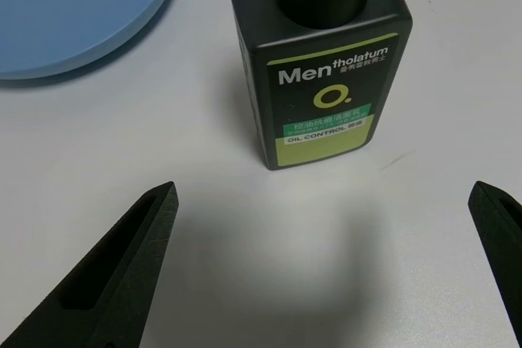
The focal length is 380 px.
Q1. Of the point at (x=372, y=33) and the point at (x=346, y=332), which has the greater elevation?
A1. The point at (x=372, y=33)

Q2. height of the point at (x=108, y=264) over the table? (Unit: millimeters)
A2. Approximately 121 mm

